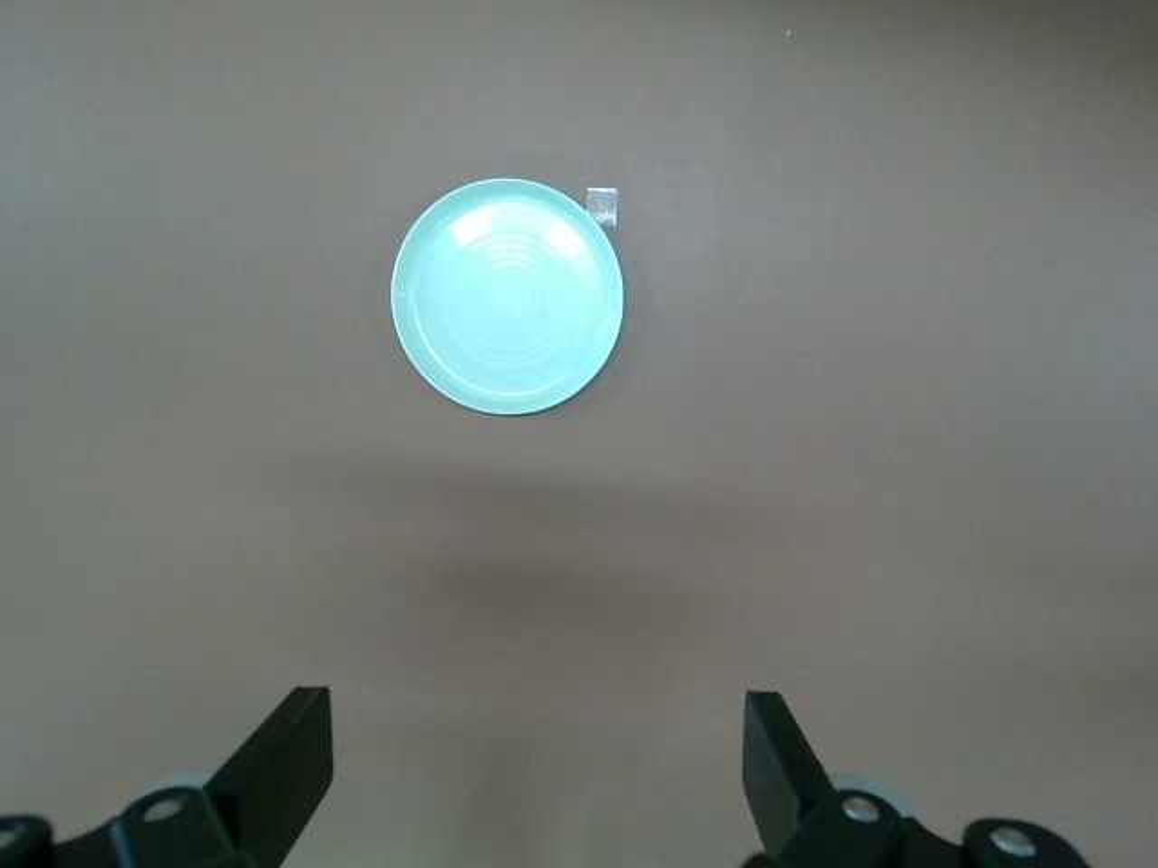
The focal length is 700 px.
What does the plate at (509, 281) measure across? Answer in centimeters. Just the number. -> 18.4
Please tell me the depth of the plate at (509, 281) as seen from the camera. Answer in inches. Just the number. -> 22.3
